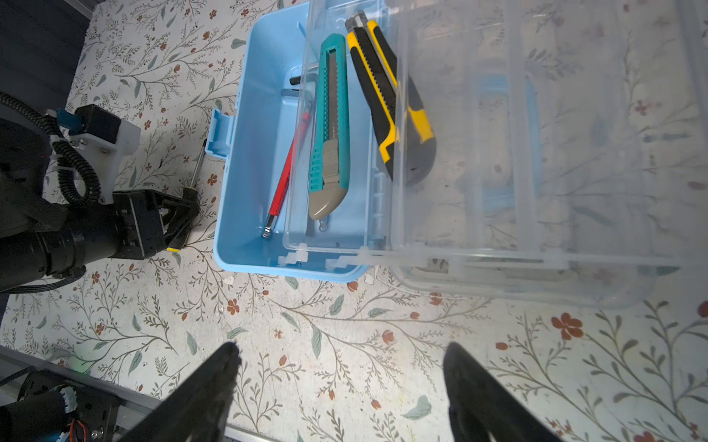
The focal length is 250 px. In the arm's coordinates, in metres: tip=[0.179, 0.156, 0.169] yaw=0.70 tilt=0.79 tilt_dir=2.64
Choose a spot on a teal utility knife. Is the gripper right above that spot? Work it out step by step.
Teal utility knife: pixel (328, 160)
Spot straight below the gripper: (396, 313)
Gap right in the image ~ -0.035 m
Gap up in the image ~ 0.114 m
Image right, in the arm's axes = (cos(yaw), sin(yaw)) = (cos(0.70), sin(0.70)) = (0.765, 0.644)
Image up, in the arm's axes = (-sin(yaw), cos(yaw)) = (-0.644, 0.765)
Move = gap right * image right + gap up * image up = -0.035 * (0.765, 0.644) + 0.114 * (-0.644, 0.765) = (-0.100, 0.065) m
New position = tip + move = (0.179, 0.156) + (-0.100, 0.065) = (0.079, 0.221) m
Distance to move = sqrt((-0.100)**2 + 0.065**2) = 0.119 m
Lined up (within 0.02 m)? 0.119 >= 0.02, so no
